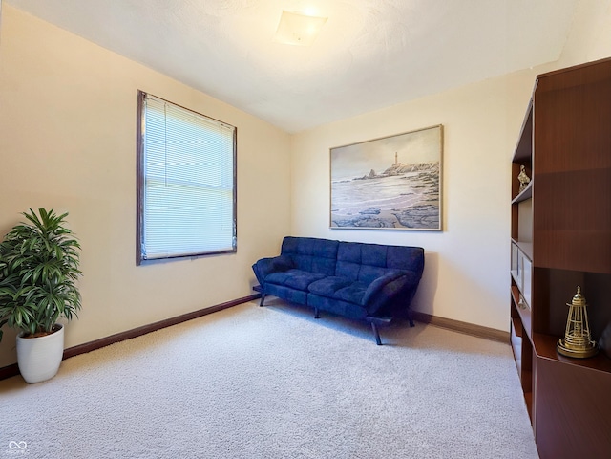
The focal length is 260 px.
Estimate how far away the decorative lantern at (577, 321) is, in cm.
107.4
